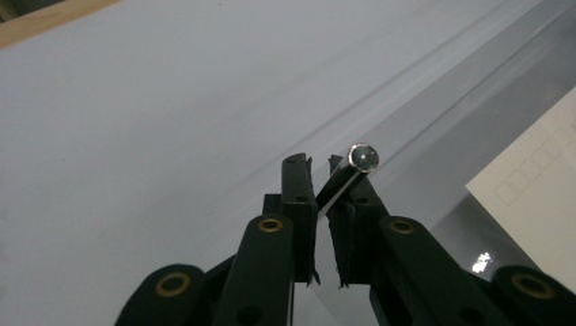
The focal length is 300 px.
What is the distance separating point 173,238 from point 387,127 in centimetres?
15.3

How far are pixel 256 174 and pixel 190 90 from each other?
0.084 m

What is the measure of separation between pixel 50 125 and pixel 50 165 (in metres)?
0.032

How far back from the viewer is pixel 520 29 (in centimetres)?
25.2

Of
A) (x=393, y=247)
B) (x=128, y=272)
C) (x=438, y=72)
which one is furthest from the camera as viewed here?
(x=438, y=72)

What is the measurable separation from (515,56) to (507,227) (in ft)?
0.497

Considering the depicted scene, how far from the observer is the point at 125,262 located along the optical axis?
15.7cm

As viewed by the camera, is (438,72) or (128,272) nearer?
(128,272)

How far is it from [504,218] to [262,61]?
19.3cm

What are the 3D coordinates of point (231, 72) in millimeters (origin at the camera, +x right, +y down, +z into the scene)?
(-43, -68, 222)

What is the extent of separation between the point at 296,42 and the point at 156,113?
0.399 feet

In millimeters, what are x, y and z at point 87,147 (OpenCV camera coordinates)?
(-130, -10, 190)

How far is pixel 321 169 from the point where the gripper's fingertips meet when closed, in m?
0.073

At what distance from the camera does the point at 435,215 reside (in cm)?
17.3

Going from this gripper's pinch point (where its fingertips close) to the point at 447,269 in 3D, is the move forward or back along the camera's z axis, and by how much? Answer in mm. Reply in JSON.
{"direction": "back", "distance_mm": 55}

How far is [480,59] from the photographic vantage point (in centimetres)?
23.4

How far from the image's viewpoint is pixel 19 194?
174mm

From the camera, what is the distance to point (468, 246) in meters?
0.165

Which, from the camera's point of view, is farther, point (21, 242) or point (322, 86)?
point (322, 86)

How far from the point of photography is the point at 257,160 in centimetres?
18.8

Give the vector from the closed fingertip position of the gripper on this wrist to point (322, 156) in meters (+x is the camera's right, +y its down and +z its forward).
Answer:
(0.012, -0.012, 0.077)

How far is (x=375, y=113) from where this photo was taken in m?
0.207

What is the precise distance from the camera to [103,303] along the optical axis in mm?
148

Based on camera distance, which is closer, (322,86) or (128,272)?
(128,272)

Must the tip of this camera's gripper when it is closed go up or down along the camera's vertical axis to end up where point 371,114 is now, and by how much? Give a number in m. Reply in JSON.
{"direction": "up", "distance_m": 0.041}

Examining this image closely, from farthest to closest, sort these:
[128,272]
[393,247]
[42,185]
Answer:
[42,185] > [128,272] > [393,247]

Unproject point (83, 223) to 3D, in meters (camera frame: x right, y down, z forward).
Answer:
(-0.117, 0.034, 0.167)
